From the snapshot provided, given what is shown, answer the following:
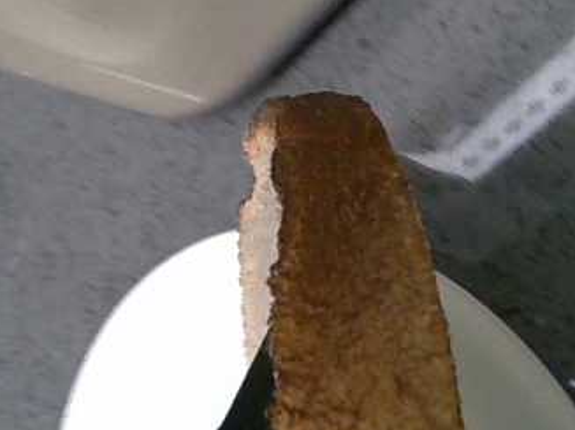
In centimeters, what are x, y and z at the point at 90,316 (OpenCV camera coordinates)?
(-7.6, 3.9, 26.9)

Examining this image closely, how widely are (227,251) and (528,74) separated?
0.10m

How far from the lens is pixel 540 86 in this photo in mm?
178

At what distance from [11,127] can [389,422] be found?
11.47 inches

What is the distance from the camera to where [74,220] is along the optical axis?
0.28 metres

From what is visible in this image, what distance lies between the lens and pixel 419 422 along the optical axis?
0.219 ft

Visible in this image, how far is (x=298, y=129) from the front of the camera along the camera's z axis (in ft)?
0.29

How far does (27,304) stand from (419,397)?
257 mm

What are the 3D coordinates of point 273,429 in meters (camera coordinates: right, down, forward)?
(-0.001, 0.020, 0.067)

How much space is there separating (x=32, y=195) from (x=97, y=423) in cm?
11.2

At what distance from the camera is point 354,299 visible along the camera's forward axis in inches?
2.87

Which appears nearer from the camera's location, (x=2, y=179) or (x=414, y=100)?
(x=414, y=100)

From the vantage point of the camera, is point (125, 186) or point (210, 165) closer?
point (210, 165)

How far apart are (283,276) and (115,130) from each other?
8.42 inches

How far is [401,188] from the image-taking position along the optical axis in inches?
3.27

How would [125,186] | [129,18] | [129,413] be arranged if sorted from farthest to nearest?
[125,186], [129,413], [129,18]

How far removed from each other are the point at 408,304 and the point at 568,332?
11.0cm

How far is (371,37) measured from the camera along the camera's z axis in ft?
0.68

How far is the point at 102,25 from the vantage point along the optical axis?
0.548ft

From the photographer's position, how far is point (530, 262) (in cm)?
17.5

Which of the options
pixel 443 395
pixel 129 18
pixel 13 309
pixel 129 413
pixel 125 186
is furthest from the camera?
pixel 13 309

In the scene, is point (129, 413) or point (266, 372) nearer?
point (266, 372)

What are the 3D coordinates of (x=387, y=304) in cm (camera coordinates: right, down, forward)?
(1.0, 0.9, 7.3)
